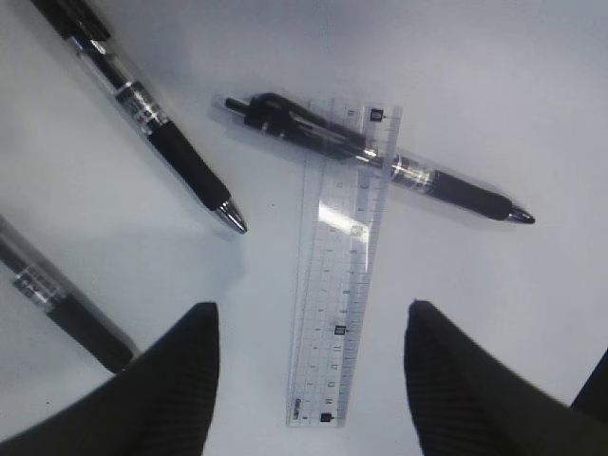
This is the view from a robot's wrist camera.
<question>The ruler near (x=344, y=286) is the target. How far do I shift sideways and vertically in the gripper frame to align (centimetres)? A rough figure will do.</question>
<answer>The sideways and vertical offset from the gripper's axis to the ruler near (x=344, y=286) is 2 cm to the right and 4 cm down.</answer>
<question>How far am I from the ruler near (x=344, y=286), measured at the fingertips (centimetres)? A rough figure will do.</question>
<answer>The fingertips are 10 cm from the ruler near (x=344, y=286).</answer>
